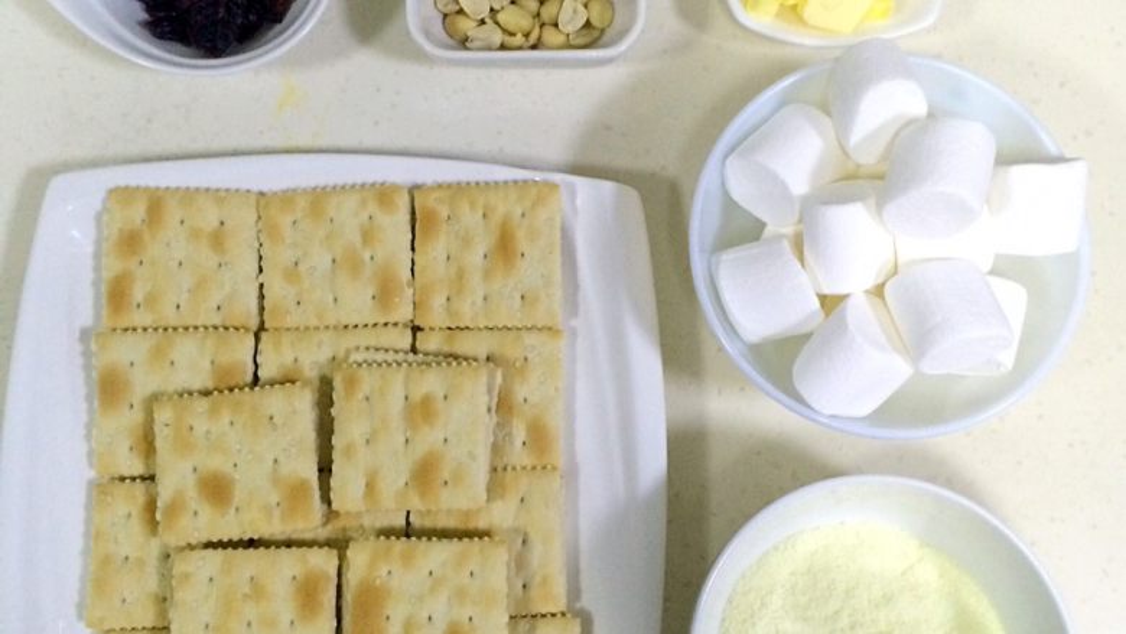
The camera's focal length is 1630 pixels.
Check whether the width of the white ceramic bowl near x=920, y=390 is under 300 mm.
Yes

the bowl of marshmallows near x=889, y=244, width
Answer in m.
Approximately 0.121 m

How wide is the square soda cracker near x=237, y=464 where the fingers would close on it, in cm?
Approximately 4.9 cm

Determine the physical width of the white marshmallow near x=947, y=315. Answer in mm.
Approximately 32 mm

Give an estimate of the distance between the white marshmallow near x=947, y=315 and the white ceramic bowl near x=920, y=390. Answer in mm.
Approximately 40 mm

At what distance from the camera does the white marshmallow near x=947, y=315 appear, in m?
Approximately 0.471 m

